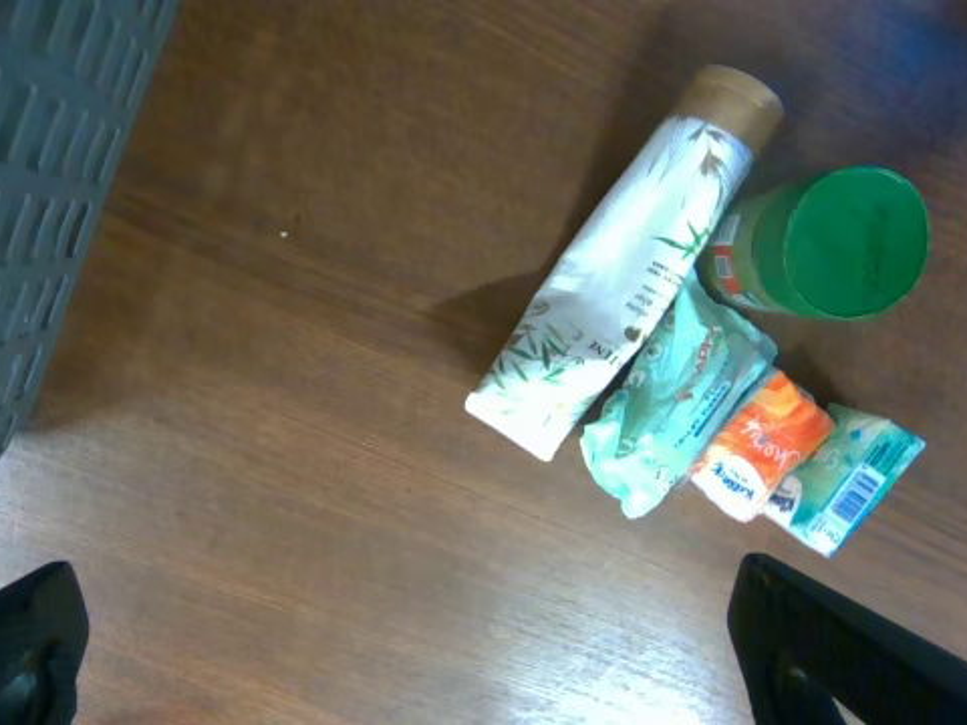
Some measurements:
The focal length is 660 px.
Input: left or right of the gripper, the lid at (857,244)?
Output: To reach the lid at (857,244), the hand has to go right.
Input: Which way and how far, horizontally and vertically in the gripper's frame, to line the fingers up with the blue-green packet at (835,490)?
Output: The sideways and vertical offset from the gripper's axis to the blue-green packet at (835,490) is 21.7cm to the right and 13.3cm down.
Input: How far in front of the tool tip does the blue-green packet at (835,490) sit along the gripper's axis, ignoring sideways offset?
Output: The approach depth from the fingertips to the blue-green packet at (835,490) is about 20.0cm.
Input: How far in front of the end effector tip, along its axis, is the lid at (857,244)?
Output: The axial distance from the jaws to the lid at (857,244) is 20.4cm.
